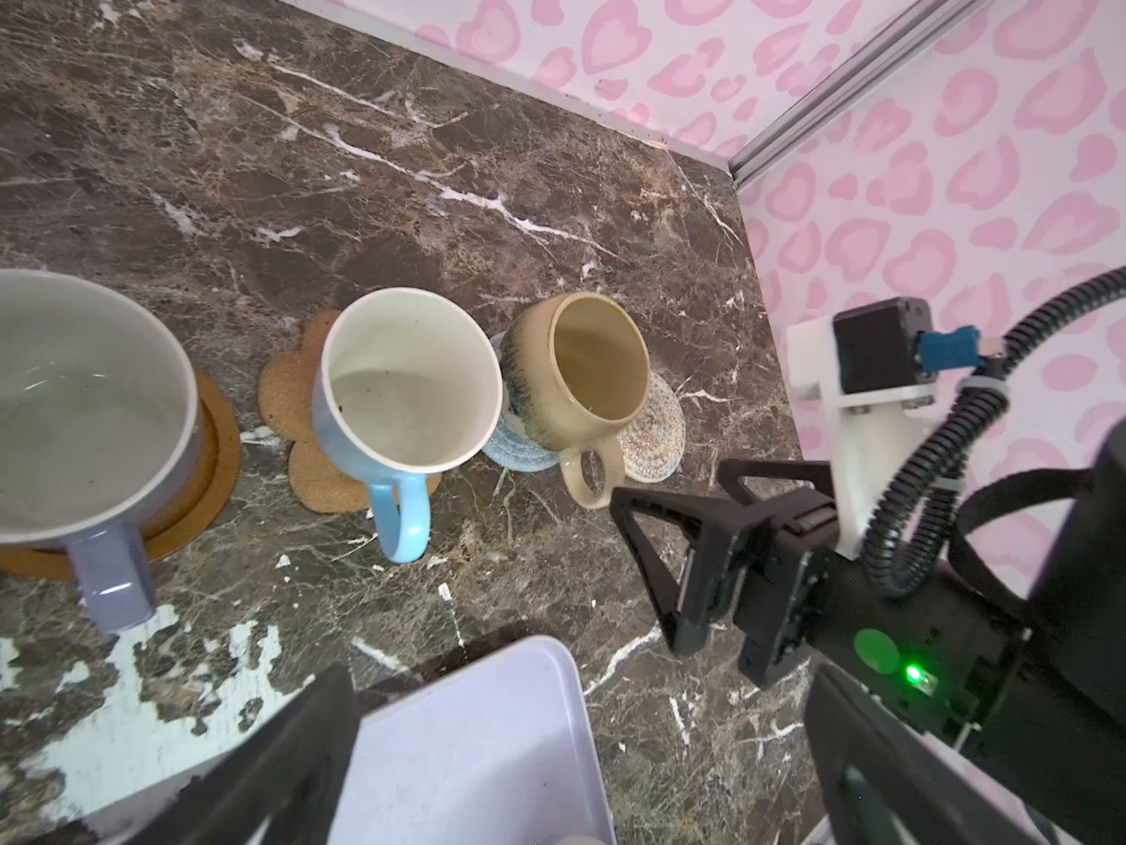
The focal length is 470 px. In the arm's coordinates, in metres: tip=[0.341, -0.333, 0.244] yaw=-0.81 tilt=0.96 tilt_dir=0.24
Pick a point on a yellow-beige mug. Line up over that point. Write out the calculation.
Yellow-beige mug: at (573, 347)
Going straight down, the gripper lands at: (338, 630)
Gap right in the picture ≈ 0.131 m
Gap up in the picture ≈ 0.186 m
Picture right, in the arm's axes = (cos(yaw), sin(yaw)) = (cos(-0.81), sin(-0.81)) = (0.689, -0.724)
Picture up, in the arm's axes = (-sin(yaw), cos(yaw)) = (0.724, 0.689)
Move = gap right × picture right + gap up × picture up = 0.131 × (0.689, -0.724) + 0.186 × (0.724, 0.689) = (0.225, 0.033) m
Target = tip + move = (0.341, -0.333) + (0.225, 0.033) = (0.566, -0.300) m
Length of the move = √(0.225² + 0.033²) = 0.227 m
Lined up before moving (within 0.02 m)? 0.227 ≥ 0.02, so no
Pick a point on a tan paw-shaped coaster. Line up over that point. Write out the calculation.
Tan paw-shaped coaster: at (329, 491)
Going straight down, the gripper lands at: (338, 630)
Gap right in the picture ≈ -0.017 m
Gap up in the picture ≈ 0.072 m
Picture right, in the arm's axes = (cos(yaw), sin(yaw)) = (cos(-0.81), sin(-0.81)) = (0.689, -0.724)
Picture up, in the arm's axes = (-sin(yaw), cos(yaw)) = (0.724, 0.689)
Move = gap right × picture right + gap up × picture up = -0.017 × (0.689, -0.724) + 0.072 × (0.724, 0.689) = (0.040, 0.062) m
Target = tip + move = (0.341, -0.333) + (0.040, 0.062) = (0.381, -0.271) m
Length of the move = √(0.040² + 0.062²) = 0.074 m
Lined up before moving (within 0.02 m)? 0.074 ≥ 0.02, so no
